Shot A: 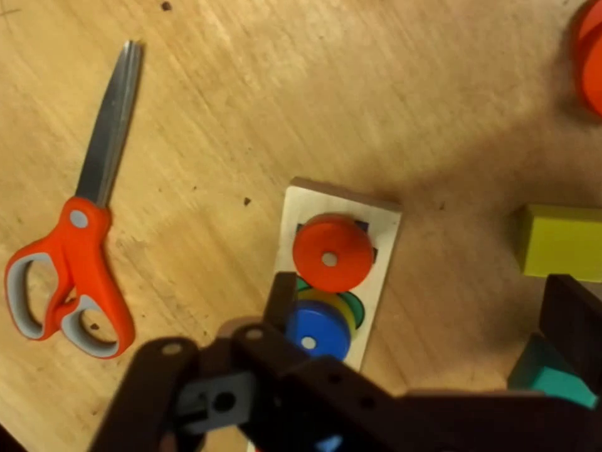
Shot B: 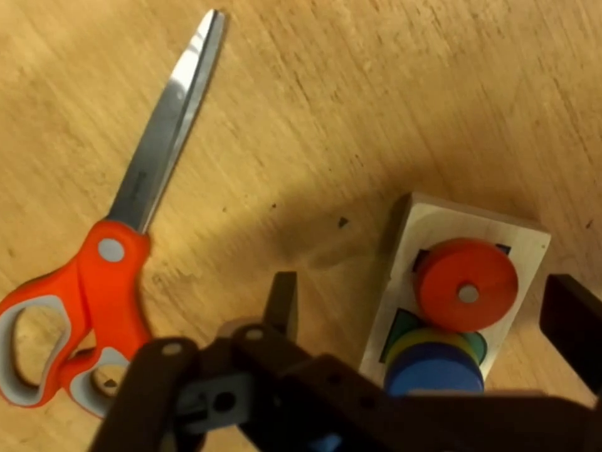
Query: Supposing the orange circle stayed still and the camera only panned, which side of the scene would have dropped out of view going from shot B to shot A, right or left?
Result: Left
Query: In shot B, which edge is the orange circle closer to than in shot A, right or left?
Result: Right
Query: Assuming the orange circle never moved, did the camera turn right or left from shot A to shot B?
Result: Left
